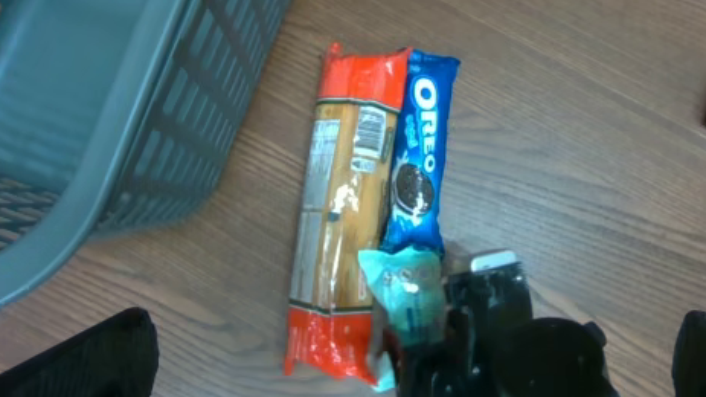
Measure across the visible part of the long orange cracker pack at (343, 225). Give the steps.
Physical size ~ 27.2 cm
Edge pixels: (328, 373), (362, 57)
Size in pixels = sqrt((362 - 328)**2 + (373 - 57)**2) = 318 px
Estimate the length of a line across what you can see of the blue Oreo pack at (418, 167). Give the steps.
Physical size ~ 18.0 cm
Edge pixels: (412, 245), (429, 53)
Size in pixels = sqrt((429 - 412)**2 + (245 - 53)**2) = 193 px
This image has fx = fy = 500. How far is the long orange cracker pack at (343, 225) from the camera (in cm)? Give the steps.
Distance = focal length * physical size / size in pixels = 500 * 27.2 / 318 = 42.8 cm
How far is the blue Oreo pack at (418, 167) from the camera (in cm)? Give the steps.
Distance = focal length * physical size / size in pixels = 500 * 18.0 / 193 = 46.6 cm
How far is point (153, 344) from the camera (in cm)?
9.2
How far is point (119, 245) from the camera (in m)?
0.452
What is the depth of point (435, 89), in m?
0.459
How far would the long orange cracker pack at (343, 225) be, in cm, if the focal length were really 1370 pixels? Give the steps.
Distance = focal length * physical size / size in pixels = 1370 * 27.2 / 318 = 117.2 cm
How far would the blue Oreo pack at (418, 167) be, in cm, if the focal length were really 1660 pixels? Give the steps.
Distance = focal length * physical size / size in pixels = 1660 * 18.0 / 193 = 154.8 cm
